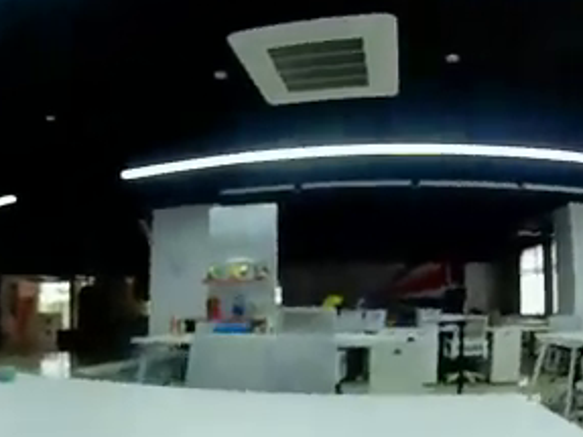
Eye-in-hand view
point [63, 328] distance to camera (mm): 4677
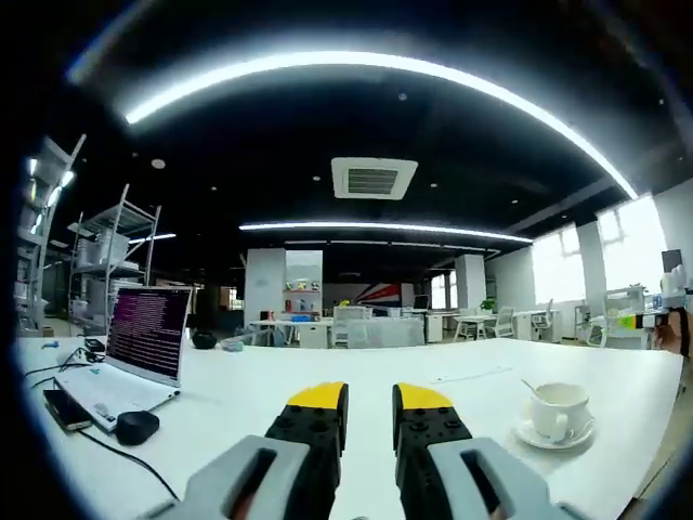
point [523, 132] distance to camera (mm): 1582
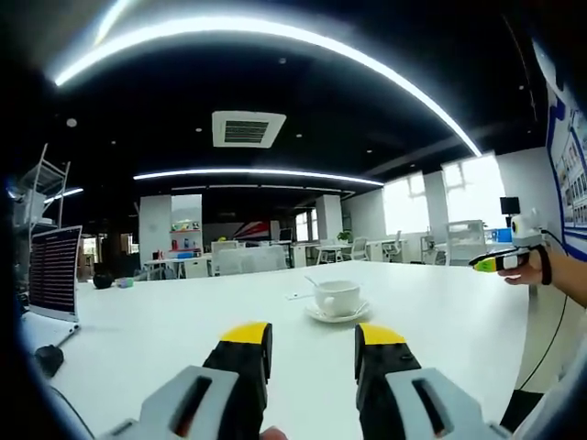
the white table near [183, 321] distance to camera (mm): 366
